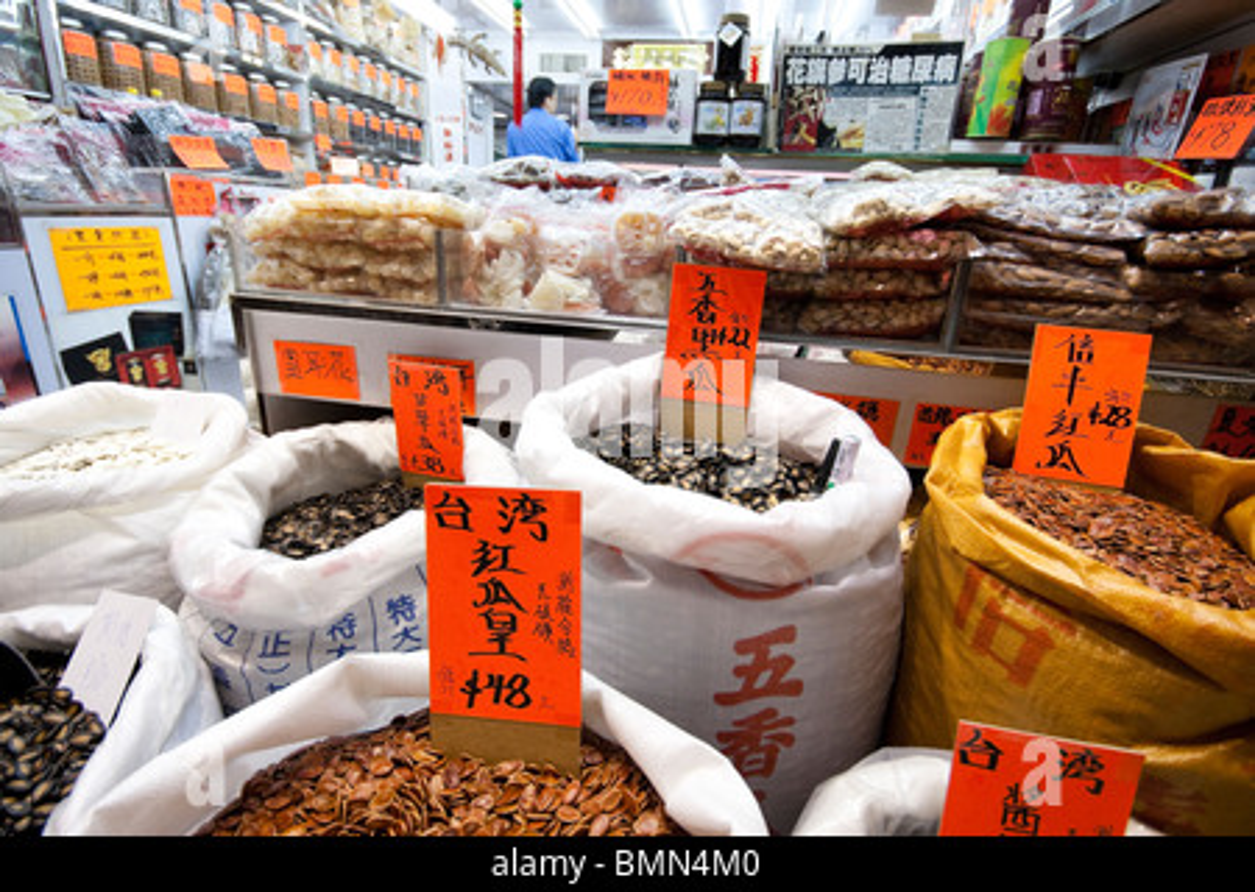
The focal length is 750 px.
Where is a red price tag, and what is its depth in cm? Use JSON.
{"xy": [506, 620], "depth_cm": 64.0}
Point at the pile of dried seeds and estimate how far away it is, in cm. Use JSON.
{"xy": [439, 795], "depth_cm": 65.4}
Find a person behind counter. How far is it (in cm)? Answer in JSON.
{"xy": [542, 126], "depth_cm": 370.7}
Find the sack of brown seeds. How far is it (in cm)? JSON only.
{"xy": [408, 781], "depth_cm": 67.1}
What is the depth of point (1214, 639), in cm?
61.2
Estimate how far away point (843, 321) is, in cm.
98.9
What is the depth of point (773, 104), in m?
2.132
